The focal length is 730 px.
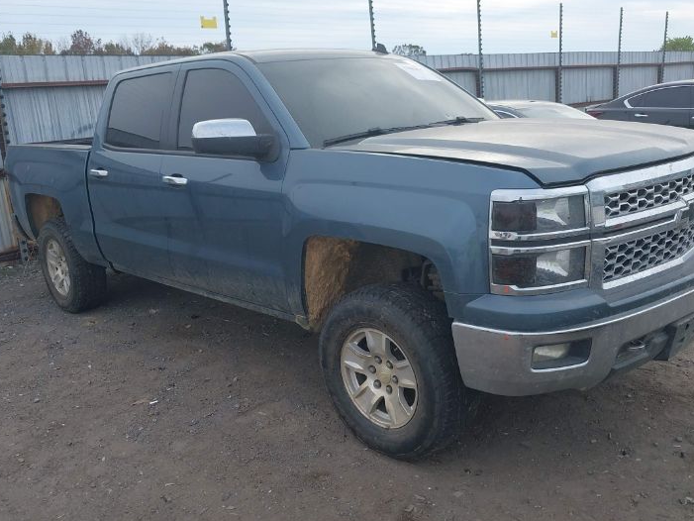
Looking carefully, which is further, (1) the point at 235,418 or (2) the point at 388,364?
(1) the point at 235,418

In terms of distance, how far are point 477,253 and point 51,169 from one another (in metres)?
4.09

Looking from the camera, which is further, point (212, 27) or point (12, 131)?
point (212, 27)

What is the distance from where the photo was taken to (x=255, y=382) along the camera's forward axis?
4570 millimetres

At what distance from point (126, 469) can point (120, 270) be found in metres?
2.16

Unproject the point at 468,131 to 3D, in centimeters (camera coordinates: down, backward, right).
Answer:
(-67, -375, 63)

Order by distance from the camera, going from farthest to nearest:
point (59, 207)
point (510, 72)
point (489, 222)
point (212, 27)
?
point (510, 72), point (212, 27), point (59, 207), point (489, 222)

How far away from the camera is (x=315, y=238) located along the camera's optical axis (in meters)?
3.68

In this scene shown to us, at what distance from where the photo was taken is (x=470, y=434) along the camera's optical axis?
12.3 feet

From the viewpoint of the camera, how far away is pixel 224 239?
4.19 metres

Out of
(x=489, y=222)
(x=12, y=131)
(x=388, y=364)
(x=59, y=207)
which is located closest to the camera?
(x=489, y=222)

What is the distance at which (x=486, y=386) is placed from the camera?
9.90 ft

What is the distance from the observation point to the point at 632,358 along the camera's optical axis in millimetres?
3136

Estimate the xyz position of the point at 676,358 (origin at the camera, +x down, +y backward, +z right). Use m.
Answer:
(0.60, -4.45, 2.03)

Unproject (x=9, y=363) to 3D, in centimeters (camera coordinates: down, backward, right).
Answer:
(73, -521, -240)

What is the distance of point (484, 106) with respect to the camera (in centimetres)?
487

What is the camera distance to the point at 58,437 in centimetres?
404

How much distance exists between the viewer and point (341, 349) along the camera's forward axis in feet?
11.8

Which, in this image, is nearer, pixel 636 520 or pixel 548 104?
pixel 636 520

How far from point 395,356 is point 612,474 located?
112 cm

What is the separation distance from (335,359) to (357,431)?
38 centimetres

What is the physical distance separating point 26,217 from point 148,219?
86.1 inches

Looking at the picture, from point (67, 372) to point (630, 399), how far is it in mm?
3585
